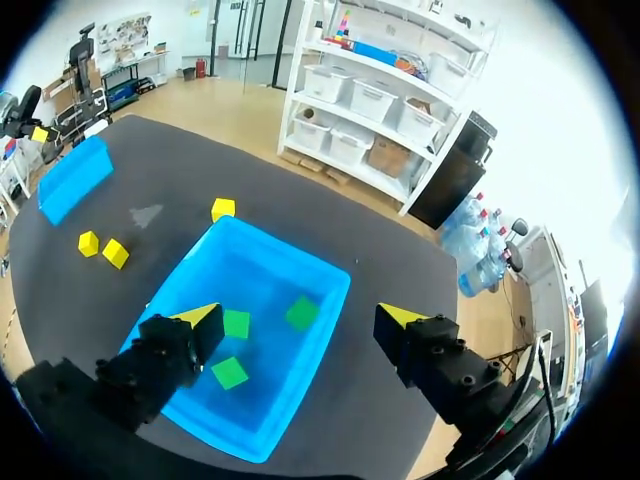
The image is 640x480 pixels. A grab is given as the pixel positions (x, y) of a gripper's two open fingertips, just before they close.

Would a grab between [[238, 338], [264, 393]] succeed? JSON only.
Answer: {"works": false, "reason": "slips"}

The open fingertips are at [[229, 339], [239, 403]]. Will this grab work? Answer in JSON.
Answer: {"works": true}

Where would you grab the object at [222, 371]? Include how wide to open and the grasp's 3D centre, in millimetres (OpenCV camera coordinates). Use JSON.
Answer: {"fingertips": [[213, 381], [251, 362]], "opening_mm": 52, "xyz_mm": [-84, 157, 190]}

